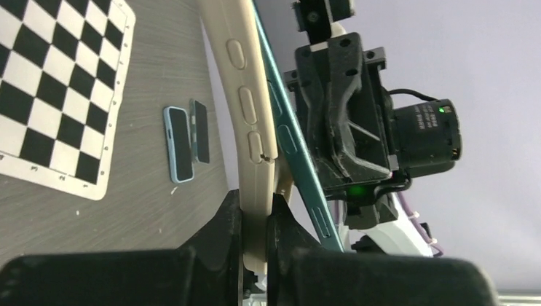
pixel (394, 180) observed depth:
12.1 in
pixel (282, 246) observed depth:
3.2 in
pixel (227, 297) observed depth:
2.6 in
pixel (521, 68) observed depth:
29.0 in
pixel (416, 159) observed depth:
10.9 in
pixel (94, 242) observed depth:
16.2 in
